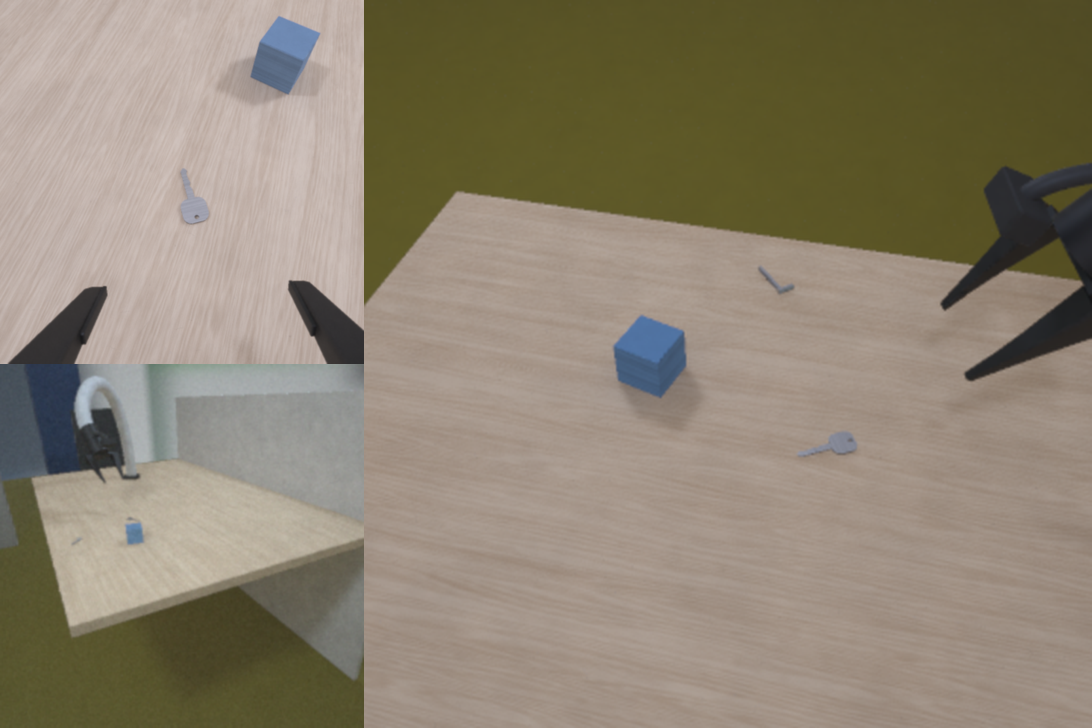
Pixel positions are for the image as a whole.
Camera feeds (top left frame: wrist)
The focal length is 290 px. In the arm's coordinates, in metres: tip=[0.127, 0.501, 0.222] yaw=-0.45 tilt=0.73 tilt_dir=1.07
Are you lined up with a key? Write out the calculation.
Key: pixel (192, 204)
Spot straight below the gripper: (192, 303)
Offset right in the picture: about 0.002 m
Offset up in the picture: about 0.082 m
Picture right, in the arm's axes = (cos(yaw), sin(yaw)) = (cos(-0.45), sin(-0.45)) = (0.900, -0.435)
Picture up, in the arm's axes = (-sin(yaw), cos(yaw)) = (0.435, 0.900)
Move = offset right * picture right + offset up * picture up = 0.002 * (0.900, -0.435) + 0.082 * (0.435, 0.900) = (0.037, 0.073) m
New position = tip + move = (0.127, 0.501) + (0.037, 0.073) = (0.164, 0.574) m
Length of the move = sqrt(0.037^2 + 0.073^2) = 0.082 m
Lined up (within 0.02 m)? 0.082 >= 0.02, so no
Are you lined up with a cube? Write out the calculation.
Cube: pixel (283, 54)
Spot straight below the gripper: (192, 303)
Offset right in the picture: about 0.094 m
Offset up in the picture: about 0.225 m
Picture right, in the arm's axes = (cos(yaw), sin(yaw)) = (cos(-0.45), sin(-0.45)) = (0.900, -0.435)
Picture up, in the arm's axes = (-sin(yaw), cos(yaw)) = (0.435, 0.900)
Move = offset right * picture right + offset up * picture up = 0.094 * (0.900, -0.435) + 0.225 * (0.435, 0.900) = (0.182, 0.162) m
New position = tip + move = (0.127, 0.501) + (0.182, 0.162) = (0.309, 0.663) m
Length of the move = sqrt(0.182^2 + 0.162^2) = 0.244 m
Lined up (within 0.02 m)? 0.244 >= 0.02, so no
